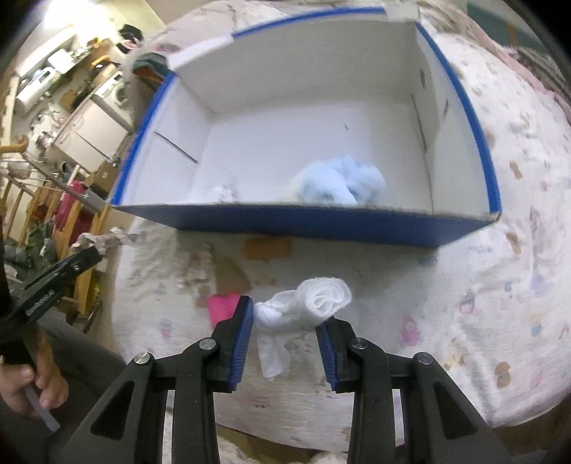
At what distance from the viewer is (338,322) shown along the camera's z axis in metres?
0.092

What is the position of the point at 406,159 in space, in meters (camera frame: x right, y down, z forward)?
(0.136, -0.098, 0.204)

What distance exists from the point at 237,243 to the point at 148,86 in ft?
2.108

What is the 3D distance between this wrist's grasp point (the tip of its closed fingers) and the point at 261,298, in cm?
9.7

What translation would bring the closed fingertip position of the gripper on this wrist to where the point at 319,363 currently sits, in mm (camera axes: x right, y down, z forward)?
(31, 68, 48)

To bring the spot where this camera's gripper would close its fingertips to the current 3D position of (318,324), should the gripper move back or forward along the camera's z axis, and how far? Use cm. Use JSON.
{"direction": "back", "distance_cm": 3.3}

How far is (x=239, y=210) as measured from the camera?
0.135 m

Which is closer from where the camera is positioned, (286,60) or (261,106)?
(286,60)

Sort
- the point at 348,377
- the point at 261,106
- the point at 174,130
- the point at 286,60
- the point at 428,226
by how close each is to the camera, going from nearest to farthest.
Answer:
the point at 348,377 → the point at 428,226 → the point at 286,60 → the point at 174,130 → the point at 261,106

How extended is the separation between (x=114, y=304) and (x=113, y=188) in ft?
6.604

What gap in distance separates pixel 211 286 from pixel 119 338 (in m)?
0.212

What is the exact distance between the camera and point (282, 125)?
0.881 ft

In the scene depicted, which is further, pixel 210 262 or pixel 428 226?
pixel 210 262

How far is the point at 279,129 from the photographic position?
0.268 m

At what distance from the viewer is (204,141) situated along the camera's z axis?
0.319 meters

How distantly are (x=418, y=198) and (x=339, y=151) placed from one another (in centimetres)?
10.4

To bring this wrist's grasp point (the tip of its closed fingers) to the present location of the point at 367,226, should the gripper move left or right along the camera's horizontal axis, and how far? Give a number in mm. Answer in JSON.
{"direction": "right", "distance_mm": 53}

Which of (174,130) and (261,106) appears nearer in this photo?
(174,130)

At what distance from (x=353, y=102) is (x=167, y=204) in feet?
0.849

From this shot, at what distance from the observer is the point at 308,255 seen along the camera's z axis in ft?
0.724

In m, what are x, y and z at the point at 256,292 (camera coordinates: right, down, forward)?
(-0.029, 0.047, 0.225)

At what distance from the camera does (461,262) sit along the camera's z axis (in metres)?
0.163

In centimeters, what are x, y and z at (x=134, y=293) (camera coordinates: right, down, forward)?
(-23.4, 7.1, 28.0)

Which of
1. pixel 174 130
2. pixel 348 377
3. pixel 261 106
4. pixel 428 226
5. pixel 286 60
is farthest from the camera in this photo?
pixel 261 106

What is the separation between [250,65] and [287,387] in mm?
383

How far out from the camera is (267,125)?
0.277 m

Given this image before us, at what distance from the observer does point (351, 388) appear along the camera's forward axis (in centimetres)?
6.3
